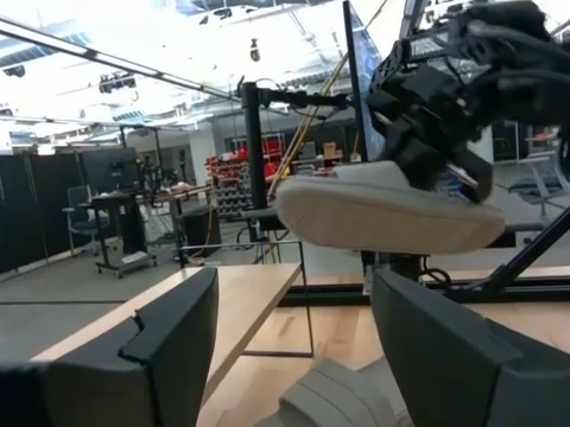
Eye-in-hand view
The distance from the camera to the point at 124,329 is 7 cm.
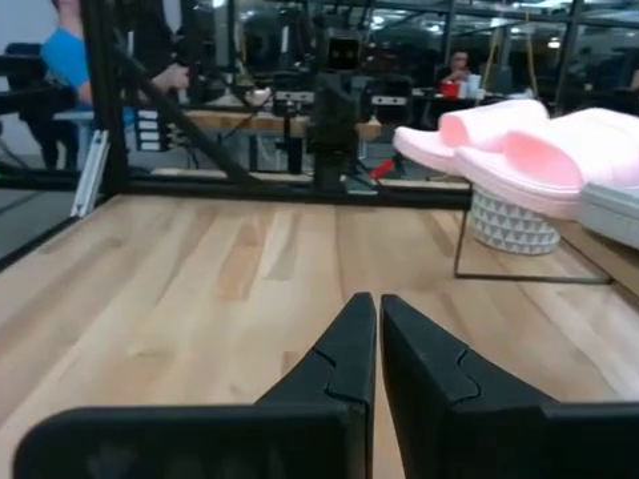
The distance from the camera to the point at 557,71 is 409 cm.
